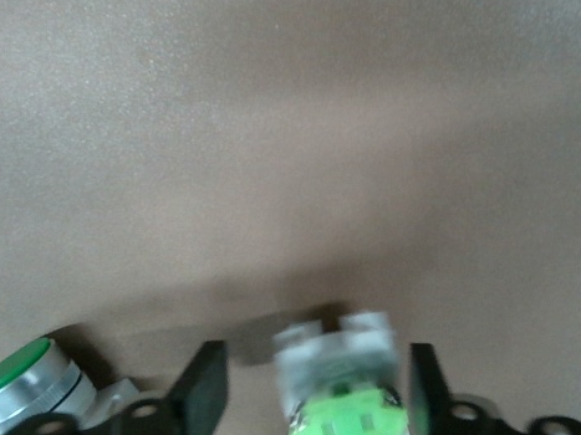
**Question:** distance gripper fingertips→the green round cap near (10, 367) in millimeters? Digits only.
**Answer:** 96

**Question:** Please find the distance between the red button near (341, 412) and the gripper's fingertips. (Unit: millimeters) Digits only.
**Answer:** 19

